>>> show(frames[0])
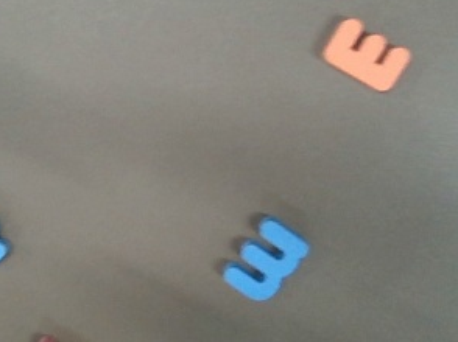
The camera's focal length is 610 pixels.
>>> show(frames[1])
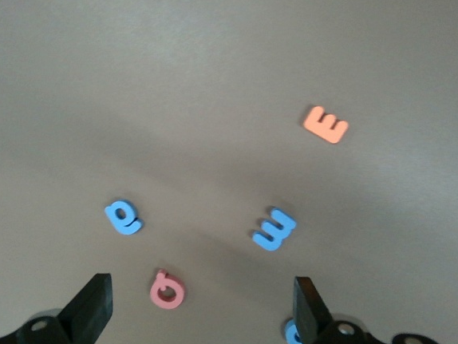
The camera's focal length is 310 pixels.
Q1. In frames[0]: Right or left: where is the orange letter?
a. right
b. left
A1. a. right

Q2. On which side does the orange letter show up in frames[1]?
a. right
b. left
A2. a. right

